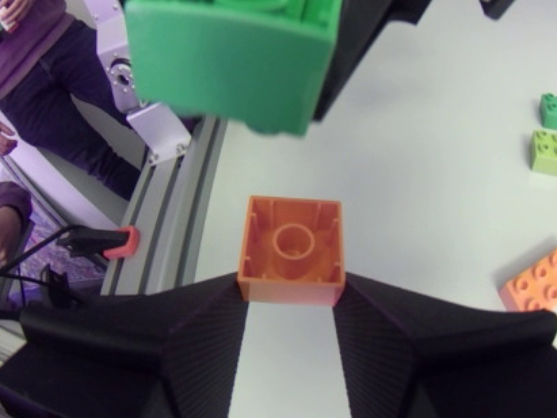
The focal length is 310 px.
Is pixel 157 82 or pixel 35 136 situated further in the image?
pixel 35 136

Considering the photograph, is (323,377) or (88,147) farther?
(88,147)

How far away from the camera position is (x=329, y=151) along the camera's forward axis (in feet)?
0.93

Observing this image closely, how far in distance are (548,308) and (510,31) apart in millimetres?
398

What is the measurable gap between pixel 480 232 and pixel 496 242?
1.4 centimetres

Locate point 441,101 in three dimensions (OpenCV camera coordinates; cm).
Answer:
(16.4, -10.8, 26.7)

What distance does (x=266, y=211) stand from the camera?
0.12m

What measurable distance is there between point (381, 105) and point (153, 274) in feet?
0.88

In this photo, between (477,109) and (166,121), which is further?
(166,121)

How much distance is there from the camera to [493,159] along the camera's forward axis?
0.684ft

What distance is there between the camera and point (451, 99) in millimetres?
263

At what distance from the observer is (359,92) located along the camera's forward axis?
0.32 m

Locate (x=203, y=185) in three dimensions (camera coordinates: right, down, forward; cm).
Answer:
(-7.5, -2.3, 30.4)

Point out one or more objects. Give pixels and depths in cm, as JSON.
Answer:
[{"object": "green brick", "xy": [235, 42], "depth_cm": 3.7}]

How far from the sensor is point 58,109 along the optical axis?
75.9 centimetres

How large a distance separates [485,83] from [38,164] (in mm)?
1267

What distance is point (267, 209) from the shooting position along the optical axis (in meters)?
0.12

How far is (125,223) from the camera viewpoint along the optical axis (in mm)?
277
